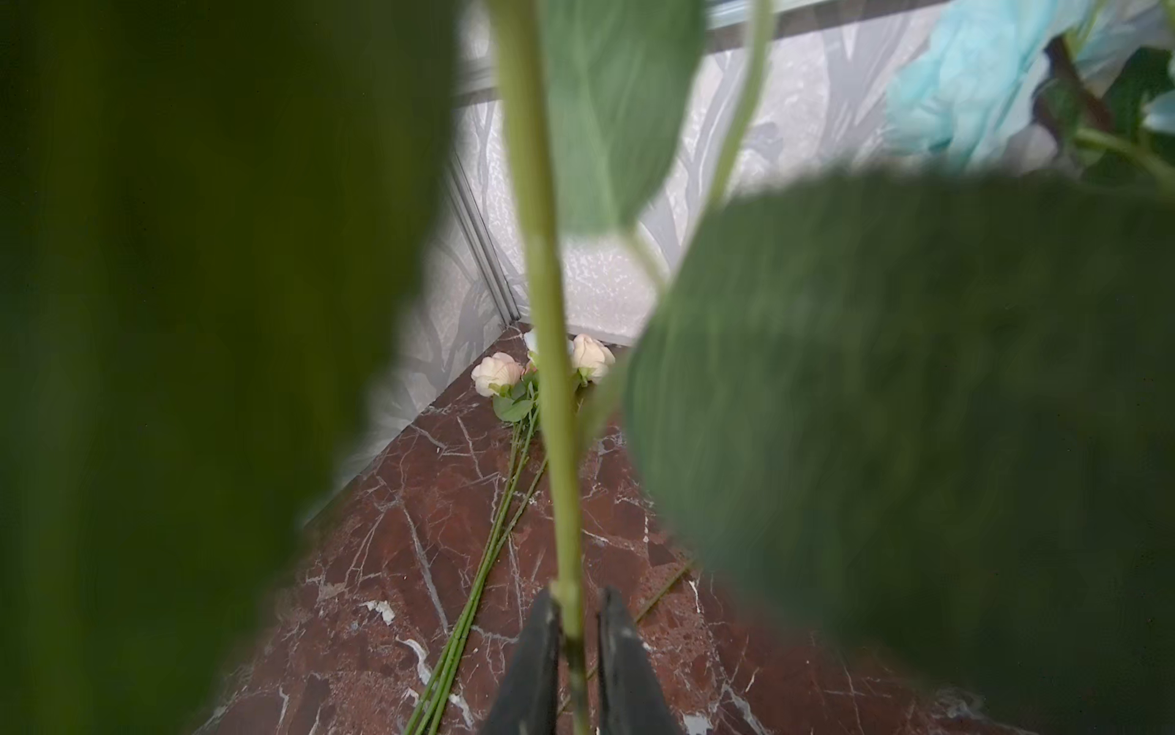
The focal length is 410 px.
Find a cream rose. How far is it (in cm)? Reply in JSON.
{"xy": [499, 371], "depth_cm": 64.8}
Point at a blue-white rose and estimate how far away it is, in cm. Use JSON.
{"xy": [961, 95], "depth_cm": 13.0}
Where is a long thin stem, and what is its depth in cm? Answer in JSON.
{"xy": [760, 26], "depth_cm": 36.9}
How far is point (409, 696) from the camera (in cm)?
39.7
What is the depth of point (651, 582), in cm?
40.8
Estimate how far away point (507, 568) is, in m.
0.461
